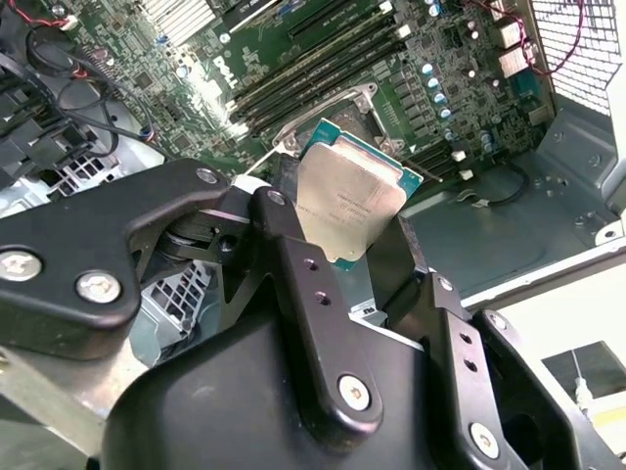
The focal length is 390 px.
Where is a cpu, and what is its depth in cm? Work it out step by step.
Position in the image: (347, 201)
Edge pixels: (297, 170), (386, 224)
Size in the image = √((386 - 297)² + (224 - 170)²) = 104 px
Real size ≈ 4.0 cm
Distance = focal length · real size / size in the image = 390 · 4.0 / 104 = 15.0 cm
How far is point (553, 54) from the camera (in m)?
0.259
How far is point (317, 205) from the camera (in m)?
0.150
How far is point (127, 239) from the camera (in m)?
0.075
